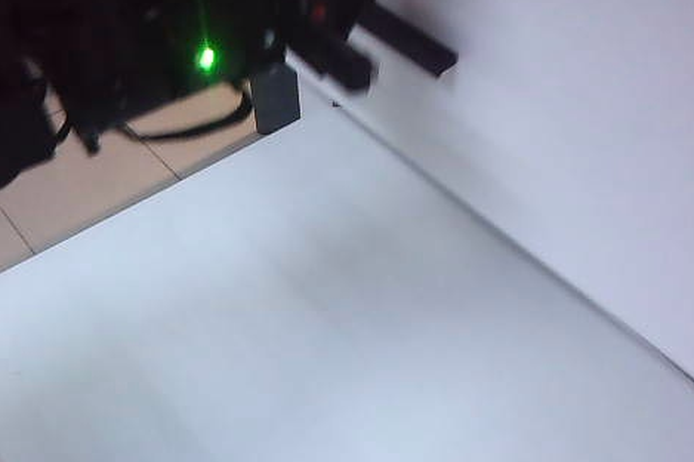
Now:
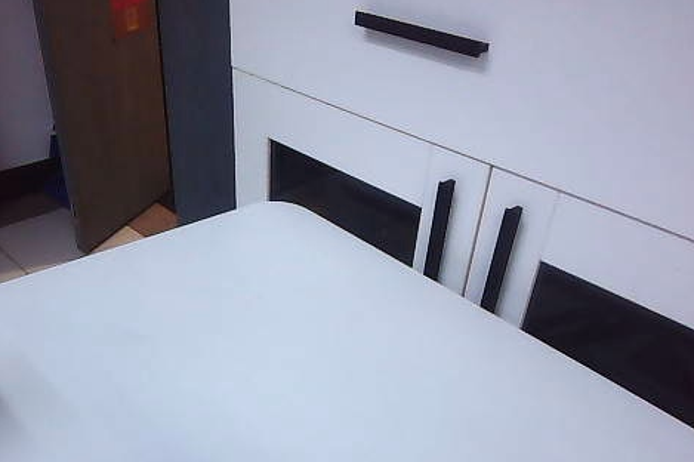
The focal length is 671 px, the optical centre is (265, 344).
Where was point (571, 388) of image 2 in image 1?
[667, 417]
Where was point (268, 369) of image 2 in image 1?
[318, 383]
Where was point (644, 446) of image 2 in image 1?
out of view
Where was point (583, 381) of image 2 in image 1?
[684, 406]
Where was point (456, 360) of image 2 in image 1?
[534, 372]
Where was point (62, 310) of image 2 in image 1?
[101, 293]
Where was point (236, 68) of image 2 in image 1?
out of view
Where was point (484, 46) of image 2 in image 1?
out of view
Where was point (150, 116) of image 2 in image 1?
out of view
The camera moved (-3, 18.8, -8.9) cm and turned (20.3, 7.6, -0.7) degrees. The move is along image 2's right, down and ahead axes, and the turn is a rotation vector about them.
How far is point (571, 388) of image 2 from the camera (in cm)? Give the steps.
In image 1: (667, 417)
Lens distortion: small
Corrected for the turn = (667, 417) rotated by (-20.3, -7.6, 0.7) degrees = (586, 669)
Shift in y = 669 - 388 = 281 px
Pixels from centre = 669 - 344 = 325 px
Depth = (focal length * move down - pixels from centre * move ahead) / shift = (671 * 18.8 - 325 * (-8.9)) / 281 = (12614.8 - (-2892.5)) / 281 = 15507.3 / 281 = 55.2 cm
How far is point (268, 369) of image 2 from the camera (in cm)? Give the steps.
In image 1: (318, 383)
Lens distortion: small
Corrected for the turn = (318, 383) rotated by (-20.3, -7.6, 0.7) degrees = (227, 638)
Shift in y = 638 - 369 = 269 px
Pixels from centre = 638 - 344 = 294 px
Depth = (focal length * move down - pixels from centre * move ahead) / shift = (671 * 18.8 - 294 * (-8.9)) / 269 = (12614.8 - (-2616.6)) / 269 = 15231.4 / 269 = 56.6 cm
